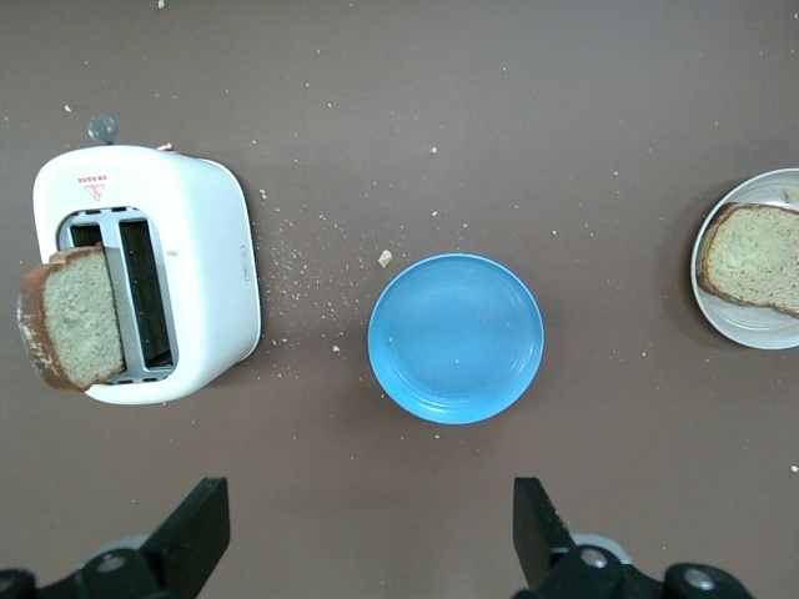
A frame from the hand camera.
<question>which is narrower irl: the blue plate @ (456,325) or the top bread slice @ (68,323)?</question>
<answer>The top bread slice</answer>
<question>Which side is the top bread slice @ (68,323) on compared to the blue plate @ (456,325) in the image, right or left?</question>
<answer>Left</answer>
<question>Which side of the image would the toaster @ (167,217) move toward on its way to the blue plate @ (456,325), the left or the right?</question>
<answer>Right</answer>
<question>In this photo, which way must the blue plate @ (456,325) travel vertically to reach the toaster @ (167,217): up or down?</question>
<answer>Up</answer>
